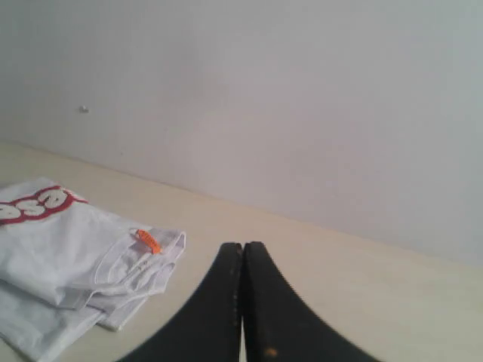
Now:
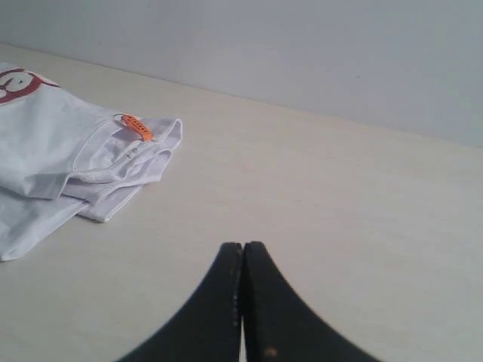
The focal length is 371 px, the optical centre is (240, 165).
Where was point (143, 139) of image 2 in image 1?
[152, 252]
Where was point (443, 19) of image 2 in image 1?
[402, 155]
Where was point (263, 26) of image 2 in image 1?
[257, 151]
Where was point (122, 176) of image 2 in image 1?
[134, 287]
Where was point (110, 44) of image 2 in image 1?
[129, 156]
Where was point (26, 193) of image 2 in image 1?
[57, 304]
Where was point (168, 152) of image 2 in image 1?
[172, 264]
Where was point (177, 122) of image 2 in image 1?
[182, 235]
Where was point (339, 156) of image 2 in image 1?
[319, 266]
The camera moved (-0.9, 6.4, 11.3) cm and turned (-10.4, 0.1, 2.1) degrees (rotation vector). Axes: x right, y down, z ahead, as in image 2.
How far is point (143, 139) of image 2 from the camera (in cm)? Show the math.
Match in image 1: (152, 252)
Lens distortion: small
Without the rotation = (152, 252) rotated by (10.4, -0.1, -2.1) degrees = (156, 186)
Shift in y = 186 − 139 = 47 px
Pixels from centre = 186 − 165 = 21 px
Depth = (focal length × move down − pixels from centre × move ahead) / shift = (371 × 6.4 − 21 × 11.3) / 47 = (2374.4 − 237.3) / 47 = 2137.1 / 47 = 45.5 cm
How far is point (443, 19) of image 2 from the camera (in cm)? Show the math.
Match in image 1: (402, 155)
Lens distortion: small
Without the rotation = (402, 155) rotated by (10.4, -0.1, -2.1) degrees = (403, 80)
Shift in y = 80 − 19 = 61 px
Pixels from centre = 80 − 165 = -85 px
Depth = (focal length × move down − pixels from centre × move ahead) / shift = (371 × 6.4 − (-85) × 11.3) / 61 = (2374.4 − (-960.5)) / 61 = 3334.9 / 61 = 54.7 cm
